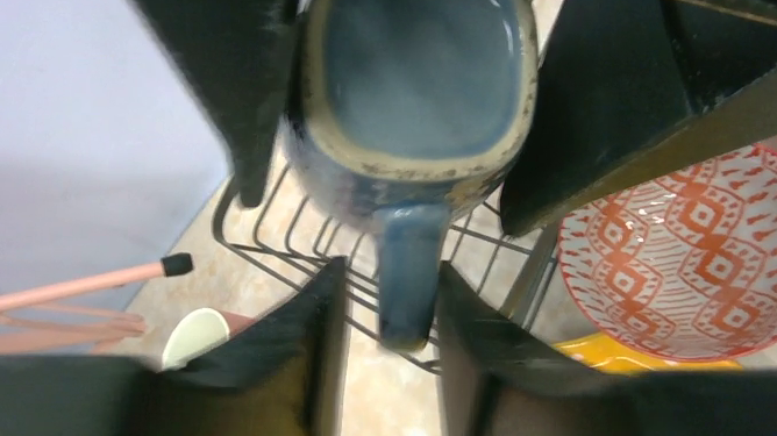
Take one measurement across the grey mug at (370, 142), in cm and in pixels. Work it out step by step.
Physical span ~ 4.0 cm
Edges: (290, 131), (514, 162)
Span in pixels = sqrt((514 - 290)**2 + (162 - 131)**2) = 226 px
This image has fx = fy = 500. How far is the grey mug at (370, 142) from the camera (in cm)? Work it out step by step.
Depth = focal length * physical span / span in pixels = 500 * 4.0 / 226 = 8.8 cm
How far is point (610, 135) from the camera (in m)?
0.095
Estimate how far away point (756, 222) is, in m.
0.259
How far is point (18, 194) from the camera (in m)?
0.539
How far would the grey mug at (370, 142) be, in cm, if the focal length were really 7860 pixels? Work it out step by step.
Depth = focal length * physical span / span in pixels = 7860 * 4.0 / 226 = 139.1 cm
